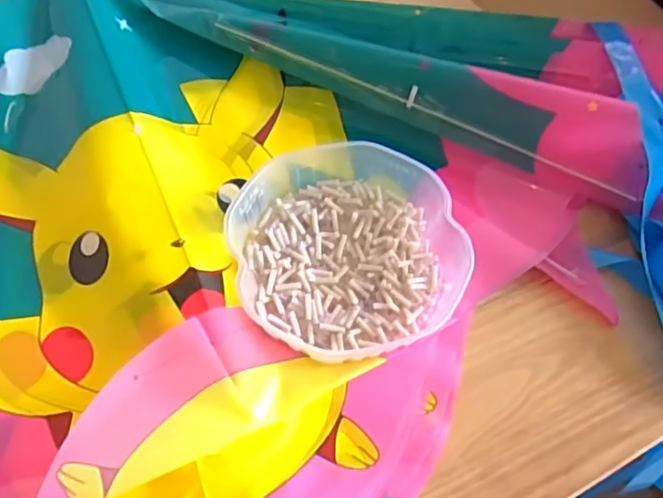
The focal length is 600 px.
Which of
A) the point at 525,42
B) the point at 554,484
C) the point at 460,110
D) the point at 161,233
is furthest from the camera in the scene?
the point at 525,42

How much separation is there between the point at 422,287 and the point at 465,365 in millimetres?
60

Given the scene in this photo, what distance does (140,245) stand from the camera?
41.0cm

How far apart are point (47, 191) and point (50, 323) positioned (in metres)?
0.104

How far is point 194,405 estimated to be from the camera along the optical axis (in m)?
0.366

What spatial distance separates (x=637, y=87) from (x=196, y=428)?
41.0 cm

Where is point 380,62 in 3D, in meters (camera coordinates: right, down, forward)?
(0.039, -0.149, 0.478)

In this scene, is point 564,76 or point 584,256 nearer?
point 584,256

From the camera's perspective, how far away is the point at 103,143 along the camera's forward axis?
17.60 inches

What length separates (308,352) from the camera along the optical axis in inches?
15.41

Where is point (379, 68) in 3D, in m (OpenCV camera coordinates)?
(0.038, -0.144, 0.479)

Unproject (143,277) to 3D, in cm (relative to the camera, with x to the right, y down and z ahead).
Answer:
(-12.5, 1.9, 40.3)

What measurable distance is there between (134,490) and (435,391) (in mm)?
193

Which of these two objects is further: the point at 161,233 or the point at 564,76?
the point at 564,76

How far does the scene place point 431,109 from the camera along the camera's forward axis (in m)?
0.474

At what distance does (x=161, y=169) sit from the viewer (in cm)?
44.3

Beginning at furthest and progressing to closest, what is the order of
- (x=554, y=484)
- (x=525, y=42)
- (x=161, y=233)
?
(x=525, y=42), (x=161, y=233), (x=554, y=484)

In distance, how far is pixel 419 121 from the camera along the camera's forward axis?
0.483 m

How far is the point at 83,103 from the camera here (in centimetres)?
47.0

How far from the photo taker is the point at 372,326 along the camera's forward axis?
0.401 m

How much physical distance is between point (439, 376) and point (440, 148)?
193 millimetres

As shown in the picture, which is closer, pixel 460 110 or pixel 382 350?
pixel 382 350

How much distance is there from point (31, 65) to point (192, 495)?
35.8 centimetres
